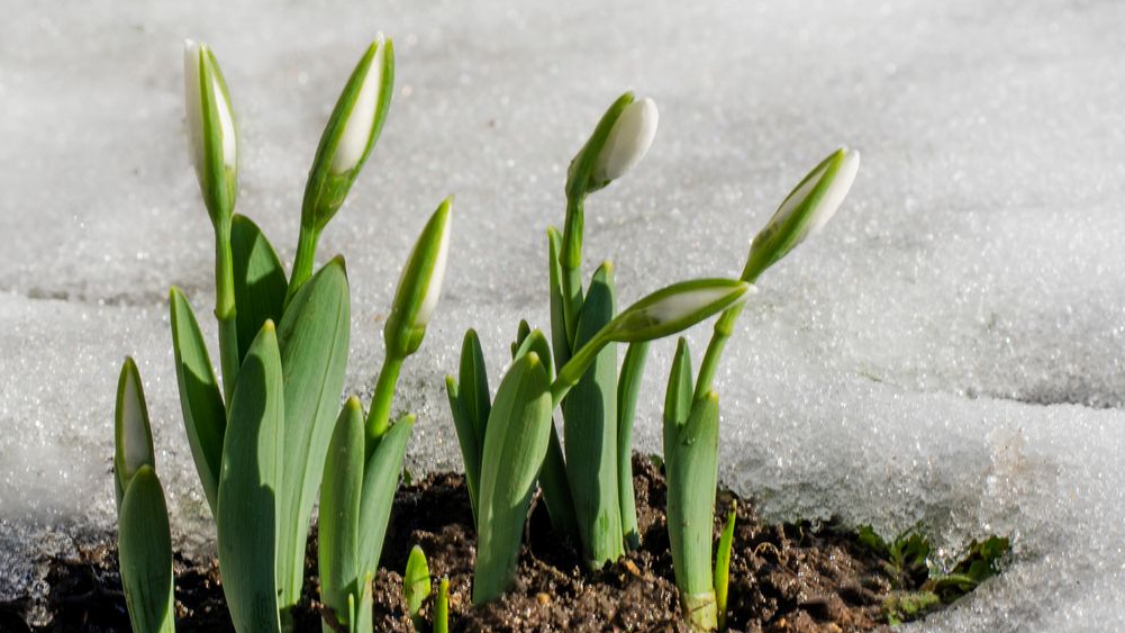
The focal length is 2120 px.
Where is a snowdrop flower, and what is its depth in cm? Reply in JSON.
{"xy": [350, 133], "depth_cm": 29.5}
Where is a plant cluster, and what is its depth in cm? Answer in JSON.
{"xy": [362, 452], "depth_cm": 31.2}
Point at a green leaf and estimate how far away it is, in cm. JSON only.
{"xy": [308, 407], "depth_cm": 31.7}
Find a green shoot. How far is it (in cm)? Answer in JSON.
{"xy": [702, 400], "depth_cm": 32.9}
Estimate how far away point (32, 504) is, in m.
0.381
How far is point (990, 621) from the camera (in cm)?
34.5
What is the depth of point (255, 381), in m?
0.302
